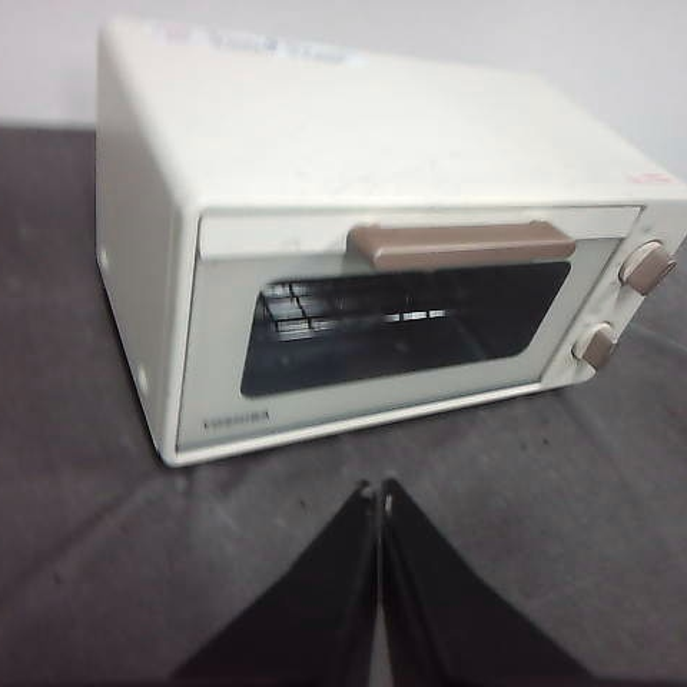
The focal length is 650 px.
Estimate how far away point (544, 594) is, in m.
0.42
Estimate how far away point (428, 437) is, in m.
0.50
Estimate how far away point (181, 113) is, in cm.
32.9
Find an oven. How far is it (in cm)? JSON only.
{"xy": [385, 156], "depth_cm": 35.7}
